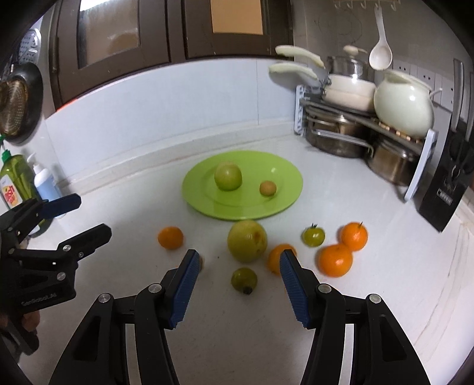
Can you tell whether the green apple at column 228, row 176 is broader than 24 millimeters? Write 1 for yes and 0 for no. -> 1
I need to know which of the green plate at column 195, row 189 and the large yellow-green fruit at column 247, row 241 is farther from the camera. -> The green plate is further.
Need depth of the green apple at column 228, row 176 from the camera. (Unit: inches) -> Looks like 12.0 inches.
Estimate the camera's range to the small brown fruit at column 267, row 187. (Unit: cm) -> Around 29.1 centimeters.
